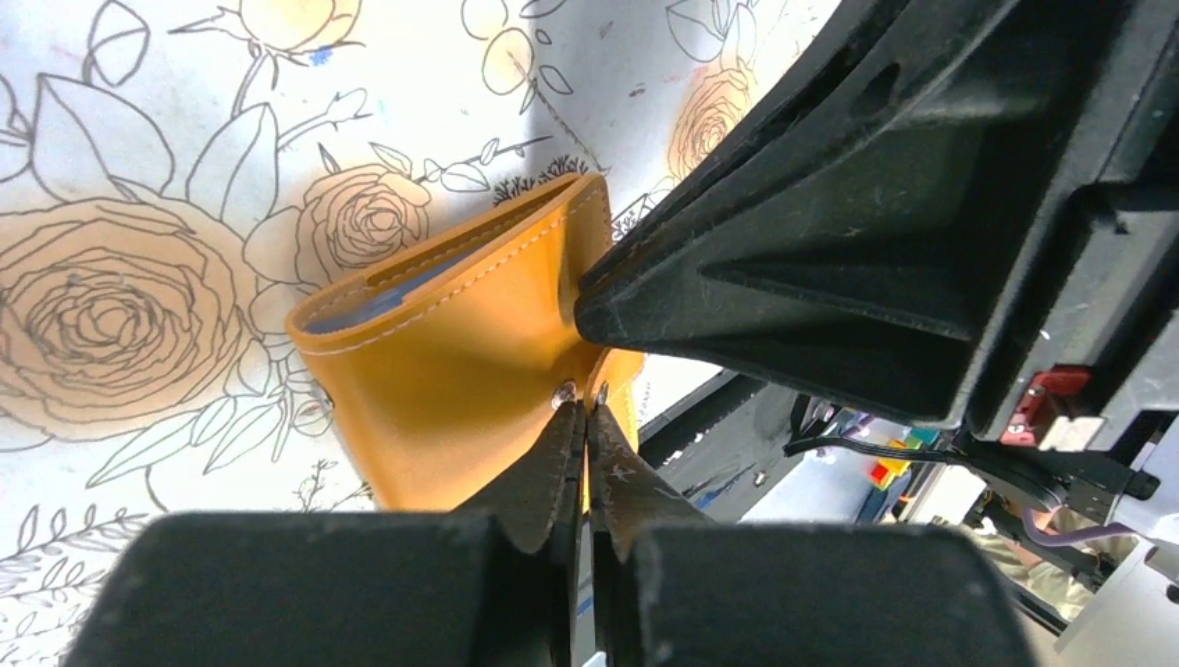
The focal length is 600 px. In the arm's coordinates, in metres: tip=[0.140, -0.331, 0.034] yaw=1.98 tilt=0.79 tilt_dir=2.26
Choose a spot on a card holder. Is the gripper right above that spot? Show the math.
Card holder: pixel (444, 350)
Where the gripper would land: (522, 368)
Offset right in the image ≈ -0.030 m
Offset up in the image ≈ 0.032 m
Image right, in the arm's axes = (cos(yaw), sin(yaw)) = (cos(1.98), sin(1.98)) = (-0.398, 0.917)
Image up, in the arm's axes = (-sin(yaw), cos(yaw)) = (-0.917, -0.398)
Move = offset right * image right + offset up * image up = -0.030 * (-0.398, 0.917) + 0.032 * (-0.917, -0.398) = (-0.017, -0.040) m
Goal = tip + move = (0.140, -0.331) + (-0.017, -0.040) = (0.123, -0.371) m
Length of the move = sqrt((-0.017)^2 + (-0.040)^2) = 0.043 m
Lined up (within 0.02 m)? 0.043 >= 0.02, so no
